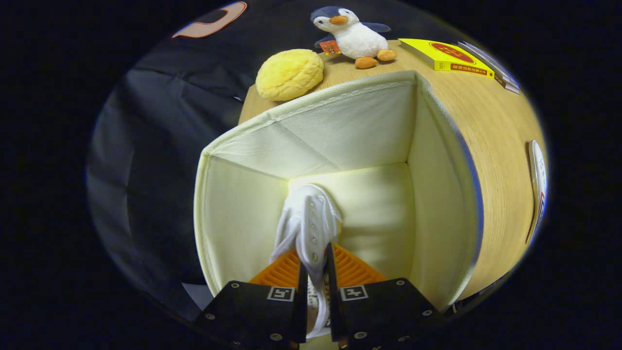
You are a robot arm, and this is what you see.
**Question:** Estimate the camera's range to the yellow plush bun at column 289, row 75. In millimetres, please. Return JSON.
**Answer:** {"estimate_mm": 238}

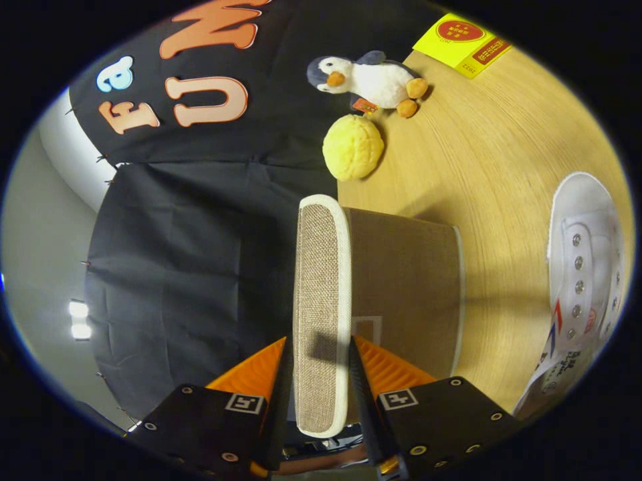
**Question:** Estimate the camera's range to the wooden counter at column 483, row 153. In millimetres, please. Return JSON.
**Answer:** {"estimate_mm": 210}

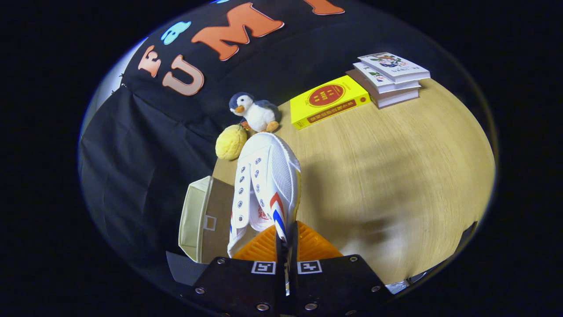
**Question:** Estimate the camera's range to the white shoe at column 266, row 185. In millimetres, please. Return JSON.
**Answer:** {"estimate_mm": 131}

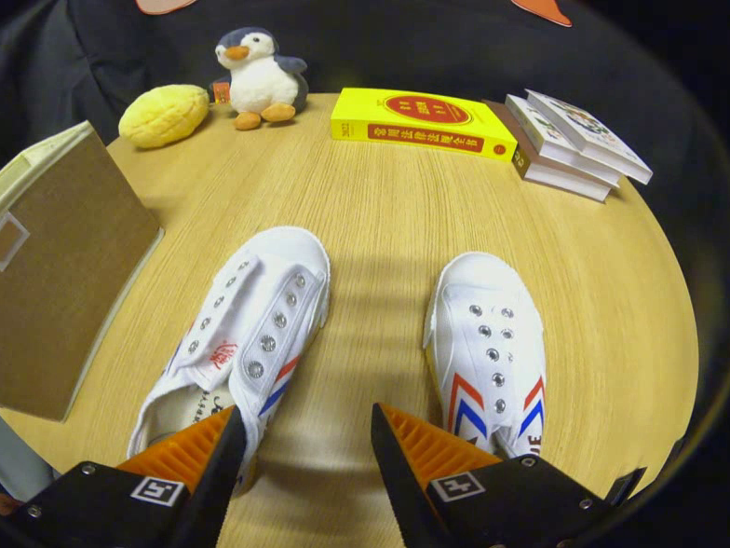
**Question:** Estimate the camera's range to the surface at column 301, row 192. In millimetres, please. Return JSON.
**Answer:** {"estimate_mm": 334}

